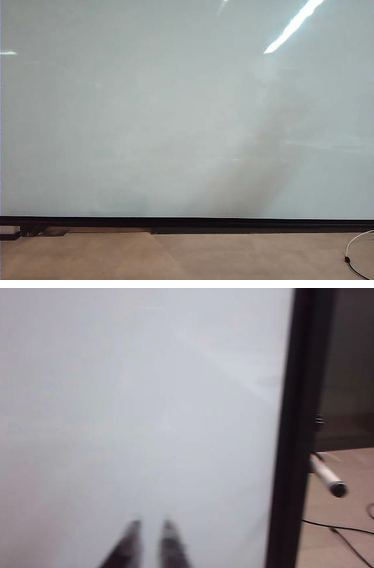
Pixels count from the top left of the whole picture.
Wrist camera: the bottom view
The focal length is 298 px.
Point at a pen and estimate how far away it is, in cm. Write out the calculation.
Position in the image: (326, 477)
Endpoints: (310, 458), (345, 496)
Span in pixels = sqrt((345 - 310)**2 + (496 - 458)**2) = 52 px
Actual span ~ 6.0 cm
Distance from the camera = focal length * actual span / span in pixels = 298 * 6.0 / 52 = 34.4 cm
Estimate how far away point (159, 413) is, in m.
0.319
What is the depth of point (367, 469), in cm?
210.9
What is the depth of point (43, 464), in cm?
32.5
